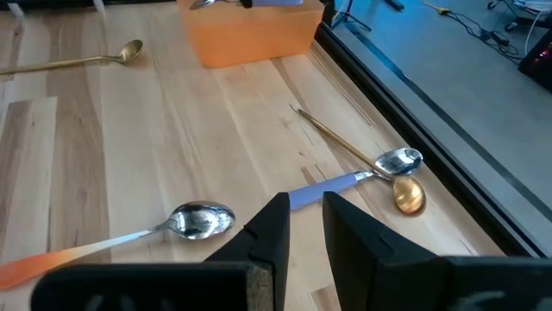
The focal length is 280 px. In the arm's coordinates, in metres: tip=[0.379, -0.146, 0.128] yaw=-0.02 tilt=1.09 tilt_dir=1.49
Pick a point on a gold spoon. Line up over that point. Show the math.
Gold spoon: at (131, 50)
Spot straight below the gripper: (275, 300)
Offset right in the image ≈ -0.198 m
Offset up in the image ≈ 0.287 m
Image right, in the arm's axes = (cos(yaw), sin(yaw)) = (cos(-0.02), sin(-0.02)) = (1.000, -0.020)
Image up, in the arm's axes = (-sin(yaw), cos(yaw)) = (0.020, 1.000)
Move = offset right × image right + offset up × image up = -0.198 × (1.000, -0.020) + 0.287 × (0.020, 1.000) = (-0.192, 0.291) m
Target = tip + move = (0.379, -0.146) + (-0.192, 0.291) = (0.187, 0.145) m
Distance to move = √((-0.192)² + 0.291²) = 0.349 m
Lined up to begin with (within 0.02 m)? 0.349 ≥ 0.02, so no
